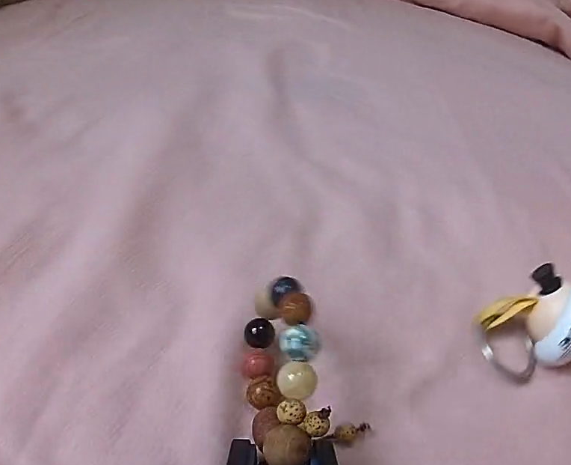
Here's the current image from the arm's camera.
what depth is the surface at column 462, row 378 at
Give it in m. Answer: 0.148 meters
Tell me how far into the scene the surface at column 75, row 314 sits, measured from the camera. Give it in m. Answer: 0.143 meters
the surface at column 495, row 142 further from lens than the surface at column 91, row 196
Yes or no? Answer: Yes
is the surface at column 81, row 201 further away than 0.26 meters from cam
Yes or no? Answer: No
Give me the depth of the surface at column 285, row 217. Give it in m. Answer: 0.201 meters
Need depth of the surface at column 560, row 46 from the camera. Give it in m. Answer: 0.852 meters
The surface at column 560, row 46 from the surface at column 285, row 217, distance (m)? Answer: 0.997 meters
